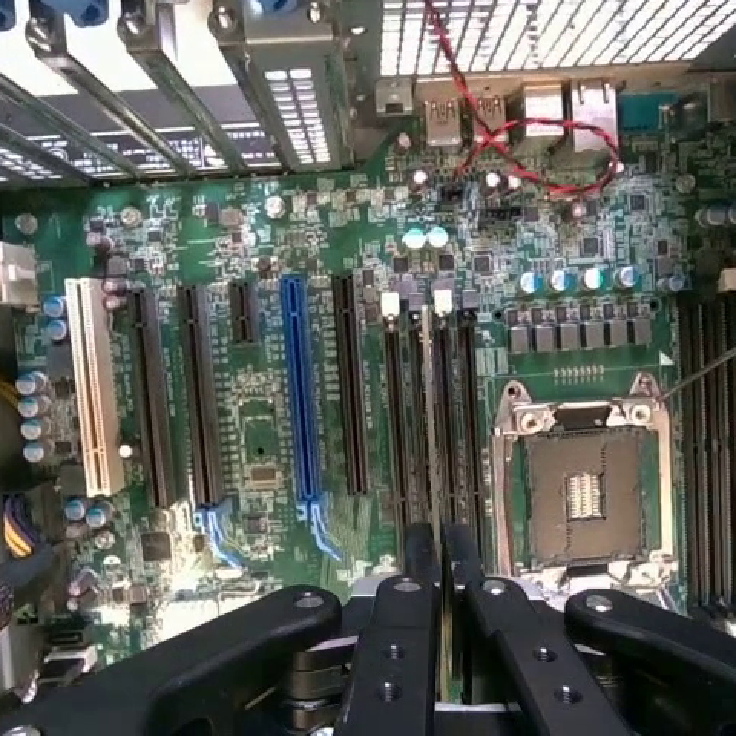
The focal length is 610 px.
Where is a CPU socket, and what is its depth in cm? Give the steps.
Position in the image: (584, 483)
Opposite edges: (492, 483), (671, 475)
Apparent size = √((671 - 492)² + (483 - 475)²) = 179 px
Actual size ≈ 7.8 cm
Distance = focal length · actual size / apparent size = 610 · 7.8 / 179 = 26.6 cm
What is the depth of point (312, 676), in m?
0.099
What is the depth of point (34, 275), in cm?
24.0
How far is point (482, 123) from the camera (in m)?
0.230
